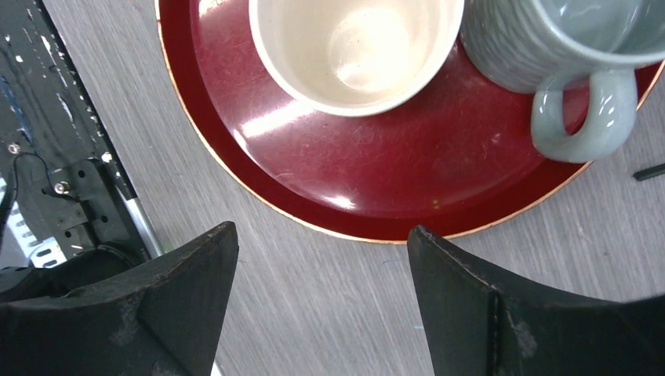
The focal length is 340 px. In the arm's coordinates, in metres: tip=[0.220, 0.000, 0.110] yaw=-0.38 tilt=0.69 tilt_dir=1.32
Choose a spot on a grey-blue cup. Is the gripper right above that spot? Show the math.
Grey-blue cup: at (565, 47)
Going straight down, the gripper lands at: (339, 191)
Error right in the picture ≈ 0.098 m
Error up in the picture ≈ 0.078 m
Picture right, in the arm's axes = (cos(yaw), sin(yaw)) = (cos(-0.38), sin(-0.38)) = (0.929, -0.371)
Picture up, in the arm's axes = (-sin(yaw), cos(yaw)) = (0.371, 0.929)
Move = error right * picture right + error up * picture up = 0.098 * (0.929, -0.371) + 0.078 * (0.371, 0.929) = (0.120, 0.036) m
Goal = tip + move = (0.220, 0.000) + (0.120, 0.036) = (0.340, 0.036) m
Distance to move = sqrt(0.120^2 + 0.036^2) = 0.125 m
Lined up (within 0.02 m)? 0.125 >= 0.02, so no
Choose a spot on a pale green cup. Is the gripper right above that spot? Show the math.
Pale green cup: at (506, 43)
Going straight down, the gripper lands at: (339, 191)
Error right in the picture ≈ 0.086 m
Error up in the picture ≈ 0.086 m
Picture right, in the arm's axes = (cos(yaw), sin(yaw)) = (cos(-0.38), sin(-0.38)) = (0.929, -0.371)
Picture up, in the arm's axes = (-sin(yaw), cos(yaw)) = (0.371, 0.929)
Move = error right * picture right + error up * picture up = 0.086 * (0.929, -0.371) + 0.086 * (0.371, 0.929) = (0.112, 0.048) m
Goal = tip + move = (0.220, 0.000) + (0.112, 0.048) = (0.332, 0.048) m
Distance to move = sqrt(0.112^2 + 0.048^2) = 0.122 m
Lined up (within 0.02 m)? 0.122 >= 0.02, so no
